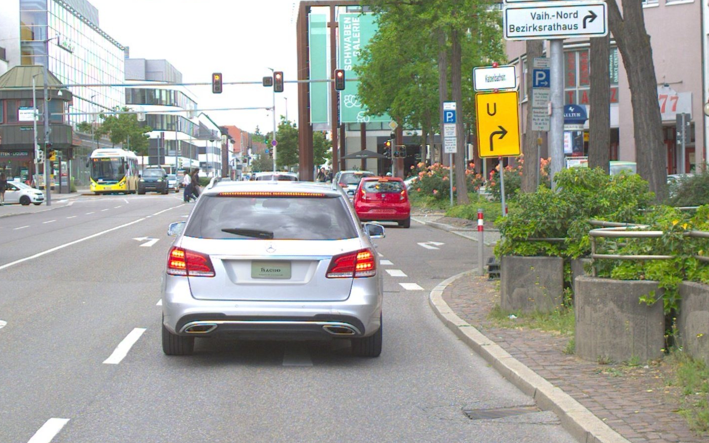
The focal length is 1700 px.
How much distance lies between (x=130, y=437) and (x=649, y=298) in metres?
4.51

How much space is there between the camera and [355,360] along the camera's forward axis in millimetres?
13923

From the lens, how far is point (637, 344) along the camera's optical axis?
503 inches

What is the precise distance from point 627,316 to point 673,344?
0.41 meters

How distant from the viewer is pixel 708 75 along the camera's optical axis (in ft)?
244

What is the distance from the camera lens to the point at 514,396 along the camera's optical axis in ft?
39.1

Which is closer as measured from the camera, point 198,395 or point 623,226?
point 198,395

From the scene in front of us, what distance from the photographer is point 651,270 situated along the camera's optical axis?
12867mm

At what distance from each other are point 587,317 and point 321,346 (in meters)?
3.68

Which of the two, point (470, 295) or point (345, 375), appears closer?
point (345, 375)

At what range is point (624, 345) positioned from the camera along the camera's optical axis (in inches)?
505

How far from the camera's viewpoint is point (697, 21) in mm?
74662

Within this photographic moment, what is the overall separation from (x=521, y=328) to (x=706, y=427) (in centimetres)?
668

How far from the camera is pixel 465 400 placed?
11687 millimetres

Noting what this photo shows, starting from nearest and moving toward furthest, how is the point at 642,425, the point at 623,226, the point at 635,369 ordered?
1. the point at 642,425
2. the point at 635,369
3. the point at 623,226

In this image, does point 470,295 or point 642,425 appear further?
point 470,295

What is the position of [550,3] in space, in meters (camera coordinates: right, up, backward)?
(2.85, 3.14, -24.80)

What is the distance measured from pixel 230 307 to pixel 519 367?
2252mm

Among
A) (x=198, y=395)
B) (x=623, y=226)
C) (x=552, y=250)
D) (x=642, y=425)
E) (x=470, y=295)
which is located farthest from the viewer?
(x=470, y=295)

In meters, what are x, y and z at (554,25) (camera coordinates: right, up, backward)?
(2.91, 2.83, -24.78)

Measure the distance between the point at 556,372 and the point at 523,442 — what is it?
2784 millimetres

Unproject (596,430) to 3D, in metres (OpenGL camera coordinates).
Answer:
(1.36, -1.17, -9.62)

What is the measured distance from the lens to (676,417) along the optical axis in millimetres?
10096
